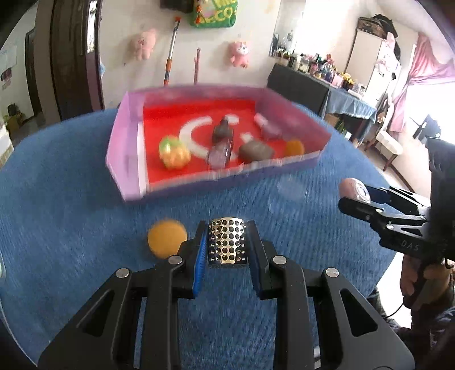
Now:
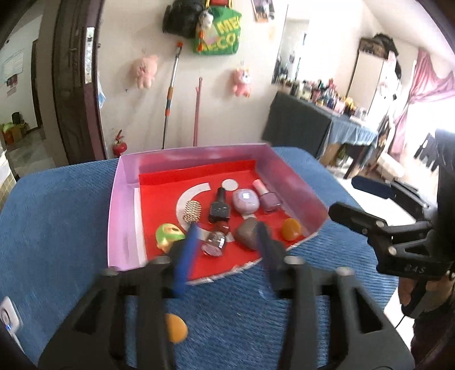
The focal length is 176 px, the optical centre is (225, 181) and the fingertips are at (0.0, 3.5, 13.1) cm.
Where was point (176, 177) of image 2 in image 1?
[179, 111]
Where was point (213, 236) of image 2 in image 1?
[218, 149]
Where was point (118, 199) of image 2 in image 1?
[120, 129]
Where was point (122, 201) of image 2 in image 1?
[124, 131]
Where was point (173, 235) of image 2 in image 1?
[176, 144]
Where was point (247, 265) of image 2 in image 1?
[253, 168]
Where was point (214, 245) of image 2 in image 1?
[219, 153]
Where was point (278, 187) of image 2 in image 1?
[279, 122]
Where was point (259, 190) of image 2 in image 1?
[261, 122]
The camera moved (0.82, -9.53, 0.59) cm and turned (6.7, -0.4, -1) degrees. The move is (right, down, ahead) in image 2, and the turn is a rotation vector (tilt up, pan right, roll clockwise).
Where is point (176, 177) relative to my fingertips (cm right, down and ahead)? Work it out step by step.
In image 1: (179, 111)
Lens distortion: too large to triangulate
Depth ≈ 33.9 cm
Right of the camera ≈ -9.8 cm
Down from the camera ≈ -0.9 cm
Offset = (right, down, depth) − fingertips = (-9.8, -0.9, 33.9) − (0.0, 3.5, 13.1) = (-9.8, -4.4, 20.8) cm
If I closed now, would that point be between the fingertips? no
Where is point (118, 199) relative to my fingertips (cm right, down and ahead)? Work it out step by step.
In image 1: (120, 129)
Lens distortion: too large to triangulate
Depth ≈ 23.1 cm
Right of the camera ≈ -16.4 cm
Down from the camera ≈ 2.8 cm
Offset = (right, down, depth) − fingertips = (-16.4, 2.8, 23.1) − (0.0, 3.5, 13.1) = (-16.4, -0.7, 10.0) cm
If I closed now, would that point be between the fingertips? no
